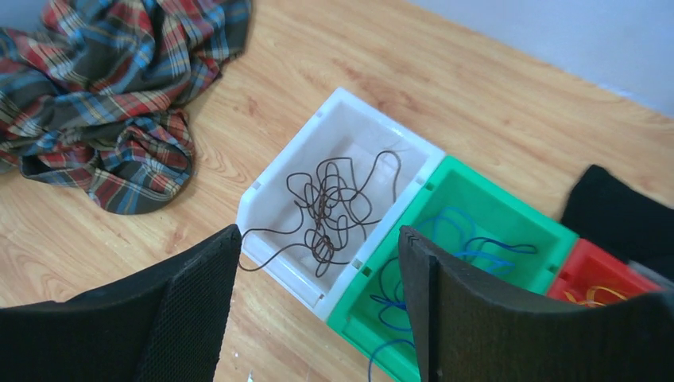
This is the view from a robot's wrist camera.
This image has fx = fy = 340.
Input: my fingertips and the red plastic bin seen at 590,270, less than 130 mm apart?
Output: no
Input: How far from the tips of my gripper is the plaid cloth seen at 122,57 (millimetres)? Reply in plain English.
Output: 366 mm from the fingertips.
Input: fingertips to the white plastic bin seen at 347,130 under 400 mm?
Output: yes
